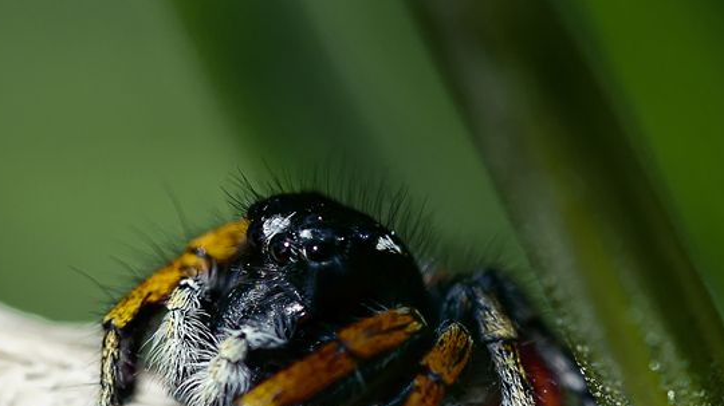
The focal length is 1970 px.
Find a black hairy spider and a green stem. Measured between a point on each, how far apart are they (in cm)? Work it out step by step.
Black hairy spider: pixel (339, 349), depth ~ 3.9 cm
Green stem: pixel (567, 181), depth ~ 3.9 cm
Difference across the image ~ 0.6 cm
Depth difference = 3.9 - 3.9 = 0.0 cm
Straight-line distance = sqrt(difference across the image**2 + depth difference**2) = sqrt(0.6**2 + 0.0**2) = 0.6 cm
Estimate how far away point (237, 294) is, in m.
0.04
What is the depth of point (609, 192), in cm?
3.9
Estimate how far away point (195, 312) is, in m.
0.04
